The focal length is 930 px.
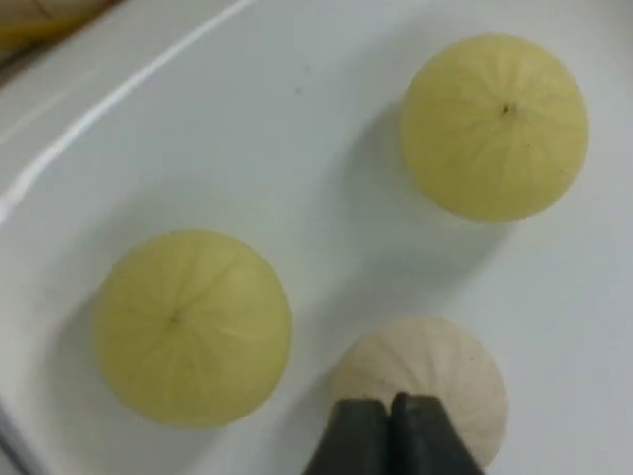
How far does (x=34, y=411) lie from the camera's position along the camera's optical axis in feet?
0.860

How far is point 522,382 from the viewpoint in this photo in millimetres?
279

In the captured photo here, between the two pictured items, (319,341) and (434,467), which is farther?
(319,341)

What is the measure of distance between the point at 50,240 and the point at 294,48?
0.087 m

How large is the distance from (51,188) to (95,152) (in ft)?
0.051

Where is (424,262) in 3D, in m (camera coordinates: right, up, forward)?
(0.032, -0.008, 0.275)

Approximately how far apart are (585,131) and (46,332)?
0.512ft

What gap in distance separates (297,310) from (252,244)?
0.92 inches

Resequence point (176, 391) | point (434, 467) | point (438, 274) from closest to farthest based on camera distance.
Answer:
point (434, 467) < point (176, 391) < point (438, 274)

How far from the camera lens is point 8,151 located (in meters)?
0.257

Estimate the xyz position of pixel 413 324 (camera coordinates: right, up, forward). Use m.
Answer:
(0.028, -0.025, 0.271)

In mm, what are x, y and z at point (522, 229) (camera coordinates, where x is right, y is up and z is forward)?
(62, 2, 278)

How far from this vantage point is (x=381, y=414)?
109mm

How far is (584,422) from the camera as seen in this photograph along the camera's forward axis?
0.280 metres

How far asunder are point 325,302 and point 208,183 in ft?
0.158

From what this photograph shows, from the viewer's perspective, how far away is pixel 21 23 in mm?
248

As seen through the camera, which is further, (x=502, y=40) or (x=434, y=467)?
(x=502, y=40)

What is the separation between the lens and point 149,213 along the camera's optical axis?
265 millimetres

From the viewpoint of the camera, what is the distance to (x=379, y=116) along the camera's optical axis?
0.895ft

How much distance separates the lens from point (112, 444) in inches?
10.44

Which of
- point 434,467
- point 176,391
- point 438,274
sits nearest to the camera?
point 434,467

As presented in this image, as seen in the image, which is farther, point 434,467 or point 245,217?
point 245,217

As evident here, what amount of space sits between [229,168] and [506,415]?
108mm
